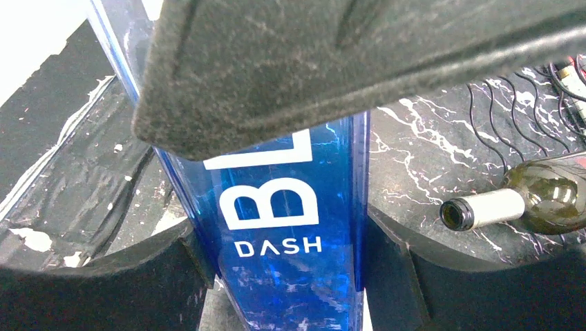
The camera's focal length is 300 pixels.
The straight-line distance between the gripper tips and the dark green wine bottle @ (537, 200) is 25 centimeters.
